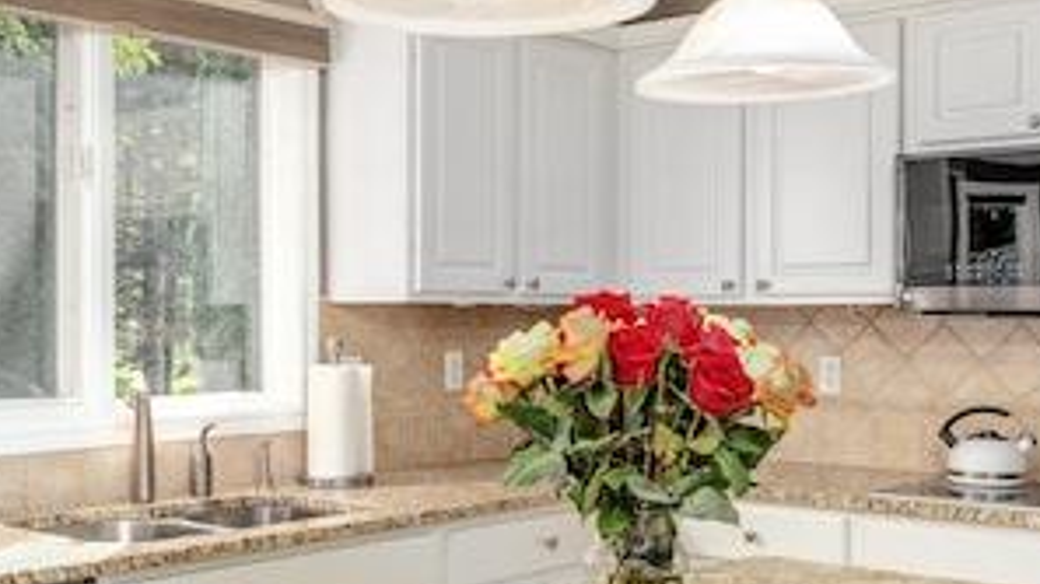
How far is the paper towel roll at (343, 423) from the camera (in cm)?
384.7
